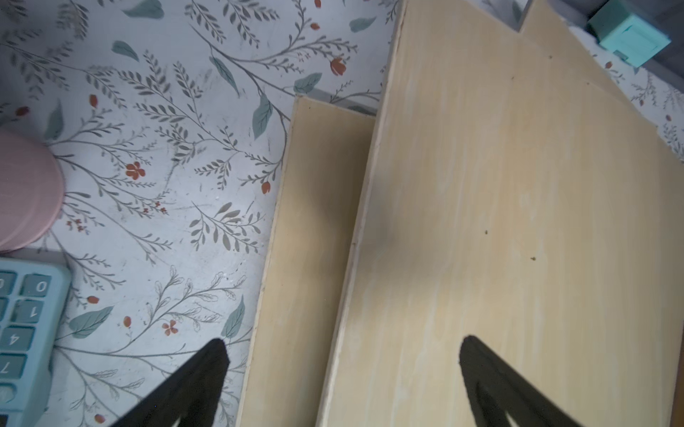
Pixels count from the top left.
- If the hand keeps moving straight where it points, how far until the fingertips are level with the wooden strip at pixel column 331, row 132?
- 146 millimetres
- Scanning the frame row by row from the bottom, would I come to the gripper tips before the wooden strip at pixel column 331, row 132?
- yes
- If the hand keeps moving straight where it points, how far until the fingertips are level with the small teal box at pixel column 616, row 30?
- 263 millimetres
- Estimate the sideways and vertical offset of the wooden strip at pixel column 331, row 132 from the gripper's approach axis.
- left by 9 millimetres, then up by 54 millimetres
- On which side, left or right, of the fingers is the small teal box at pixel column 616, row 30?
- right
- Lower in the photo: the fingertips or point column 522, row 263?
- the fingertips
